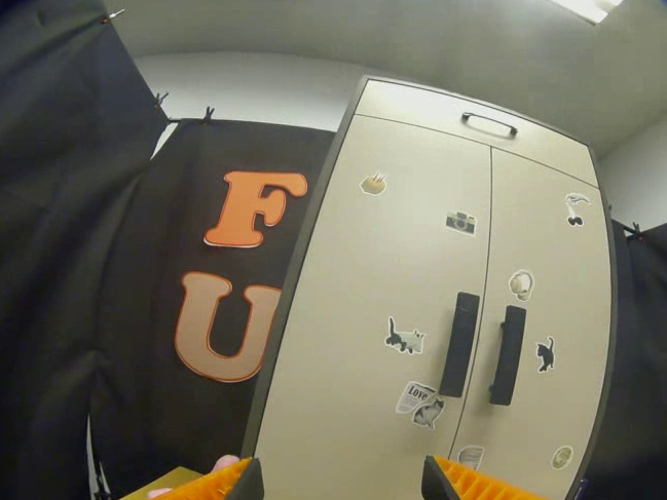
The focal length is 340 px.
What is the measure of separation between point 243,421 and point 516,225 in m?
0.851

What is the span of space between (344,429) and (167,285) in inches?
29.40

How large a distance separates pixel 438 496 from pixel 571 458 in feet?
1.367

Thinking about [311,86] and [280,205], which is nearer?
[280,205]

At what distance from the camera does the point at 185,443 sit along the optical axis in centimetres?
74.2

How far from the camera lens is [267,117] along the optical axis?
1208mm

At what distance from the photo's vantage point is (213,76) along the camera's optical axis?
4.287 ft

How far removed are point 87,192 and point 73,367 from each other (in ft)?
1.701

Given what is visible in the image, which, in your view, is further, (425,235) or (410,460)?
(425,235)

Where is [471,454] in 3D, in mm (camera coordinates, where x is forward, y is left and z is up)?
(310, -176, -285)

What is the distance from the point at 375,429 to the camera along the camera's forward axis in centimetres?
33.3

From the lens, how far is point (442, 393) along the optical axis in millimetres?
322

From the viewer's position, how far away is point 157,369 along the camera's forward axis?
79.4cm

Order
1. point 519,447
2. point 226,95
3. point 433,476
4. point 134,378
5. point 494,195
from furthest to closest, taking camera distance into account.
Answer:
point 226,95 > point 134,378 > point 494,195 > point 519,447 > point 433,476

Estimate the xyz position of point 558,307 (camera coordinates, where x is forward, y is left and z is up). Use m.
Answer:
(0.388, -0.325, -0.080)

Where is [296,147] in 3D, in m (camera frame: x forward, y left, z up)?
(1.074, 0.126, 0.403)

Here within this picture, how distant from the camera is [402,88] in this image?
592mm

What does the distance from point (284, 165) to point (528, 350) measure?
92.1cm

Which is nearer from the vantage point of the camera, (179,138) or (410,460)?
(410,460)

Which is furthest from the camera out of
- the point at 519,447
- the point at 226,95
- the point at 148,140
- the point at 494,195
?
the point at 226,95

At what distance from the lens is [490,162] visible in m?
0.500

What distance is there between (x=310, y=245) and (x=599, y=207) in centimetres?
53.1

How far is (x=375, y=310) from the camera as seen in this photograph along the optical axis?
396mm
